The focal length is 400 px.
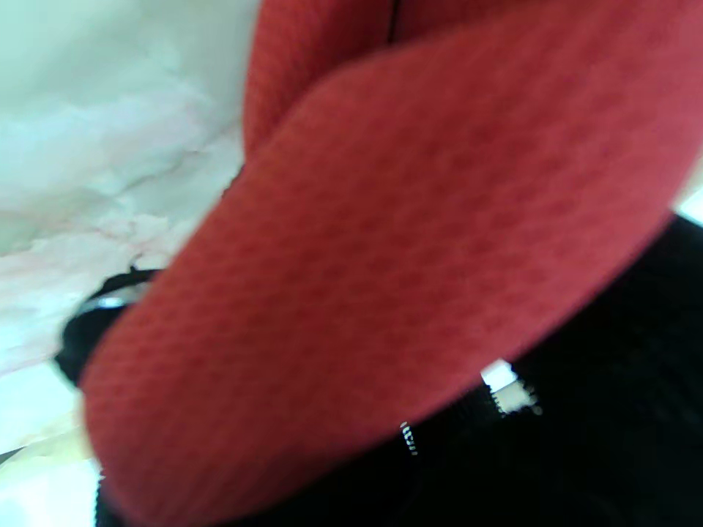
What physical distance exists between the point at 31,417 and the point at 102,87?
0.382m

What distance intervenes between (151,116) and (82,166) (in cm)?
2.7

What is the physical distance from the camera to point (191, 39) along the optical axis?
0.313 ft

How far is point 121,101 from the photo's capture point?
0.102 meters

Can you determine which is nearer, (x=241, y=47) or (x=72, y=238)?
(x=241, y=47)

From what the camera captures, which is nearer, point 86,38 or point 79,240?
point 86,38

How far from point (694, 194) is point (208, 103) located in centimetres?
49.4

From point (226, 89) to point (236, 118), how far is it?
13 millimetres

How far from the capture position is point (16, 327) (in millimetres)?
189

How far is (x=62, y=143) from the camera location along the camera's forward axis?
106 mm

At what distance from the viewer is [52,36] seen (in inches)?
3.20

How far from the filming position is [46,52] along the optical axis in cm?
8.3

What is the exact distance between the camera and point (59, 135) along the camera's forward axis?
0.104m

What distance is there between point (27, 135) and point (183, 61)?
1.69 inches

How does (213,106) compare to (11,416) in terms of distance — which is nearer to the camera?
(213,106)

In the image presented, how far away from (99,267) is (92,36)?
114 millimetres

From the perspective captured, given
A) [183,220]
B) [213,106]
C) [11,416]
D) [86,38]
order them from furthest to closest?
[11,416] > [183,220] > [213,106] > [86,38]

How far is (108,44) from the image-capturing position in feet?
0.288

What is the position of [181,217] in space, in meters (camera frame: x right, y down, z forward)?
(-0.070, -0.019, 0.166)

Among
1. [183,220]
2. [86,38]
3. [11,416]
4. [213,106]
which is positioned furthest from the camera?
[11,416]

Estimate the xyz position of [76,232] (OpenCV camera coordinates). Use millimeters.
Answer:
(-98, -11, 143)

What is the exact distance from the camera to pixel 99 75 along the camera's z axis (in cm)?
9.3

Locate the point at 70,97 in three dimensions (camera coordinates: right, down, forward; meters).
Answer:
(-0.067, -0.040, 0.095)
